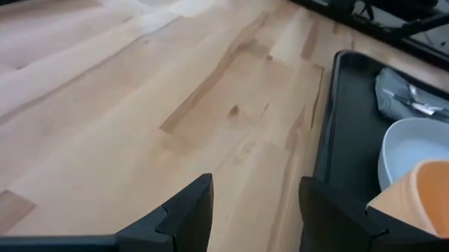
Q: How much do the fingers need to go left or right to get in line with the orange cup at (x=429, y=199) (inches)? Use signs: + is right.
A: +4.2
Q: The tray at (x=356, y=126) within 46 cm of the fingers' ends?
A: yes
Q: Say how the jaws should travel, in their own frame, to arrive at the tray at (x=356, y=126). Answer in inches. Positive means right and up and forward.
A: (+5.4, -1.2, +7.7)
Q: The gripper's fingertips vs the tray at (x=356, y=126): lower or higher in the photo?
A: lower
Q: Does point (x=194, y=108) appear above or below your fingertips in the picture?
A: above
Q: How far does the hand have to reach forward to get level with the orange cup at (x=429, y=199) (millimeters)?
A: 31
